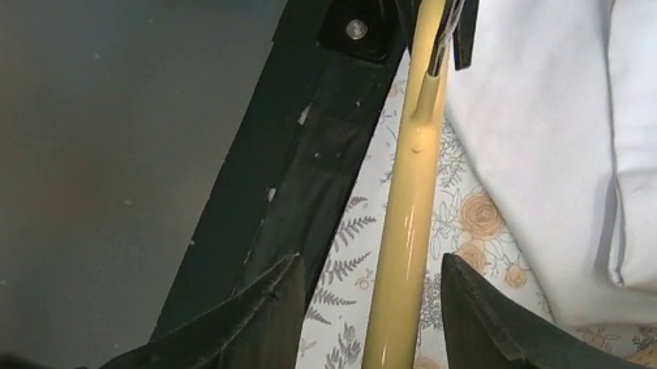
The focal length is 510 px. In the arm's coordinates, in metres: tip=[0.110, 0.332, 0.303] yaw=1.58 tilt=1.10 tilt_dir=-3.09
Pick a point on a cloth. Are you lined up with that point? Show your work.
Cloth: at (595, 118)
Going straight down, the gripper lands at: (407, 302)
Error right in the image: about 0.164 m
Error up in the image: about 0.154 m
Image right, in the arm's axes = (cos(yaw), sin(yaw)) = (cos(1.58), sin(1.58)) = (-0.009, 1.000)
Image up, in the arm's axes = (-sin(yaw), cos(yaw)) = (-1.000, -0.009)
Move = error right * image right + error up * image up = 0.164 * (-0.009, 1.000) + 0.154 * (-1.000, -0.009) = (-0.155, 0.163) m
Target = tip + move = (0.110, 0.332) + (-0.155, 0.163) = (-0.045, 0.495) m
Length of the move = sqrt((-0.155)^2 + 0.163^2) = 0.225 m
Lined up (within 0.02 m)? 0.225 >= 0.02, so no
